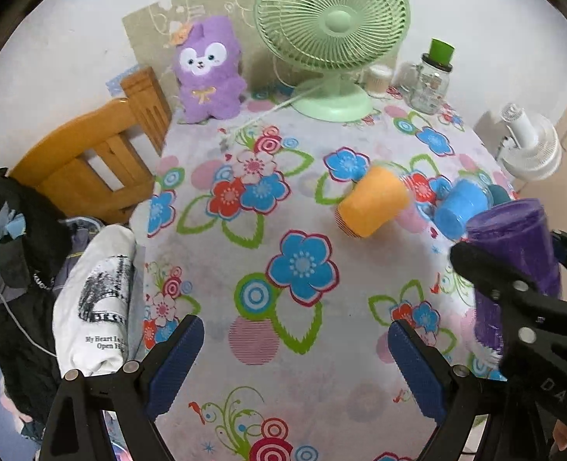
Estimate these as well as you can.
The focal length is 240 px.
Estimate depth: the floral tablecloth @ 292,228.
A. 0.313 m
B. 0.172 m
A
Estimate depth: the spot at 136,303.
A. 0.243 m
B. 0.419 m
B
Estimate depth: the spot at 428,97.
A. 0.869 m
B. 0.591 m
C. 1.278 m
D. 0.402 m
D
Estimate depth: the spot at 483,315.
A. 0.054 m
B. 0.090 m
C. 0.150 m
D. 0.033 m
B
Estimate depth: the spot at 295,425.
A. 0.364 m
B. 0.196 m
B
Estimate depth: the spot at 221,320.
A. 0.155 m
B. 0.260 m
B
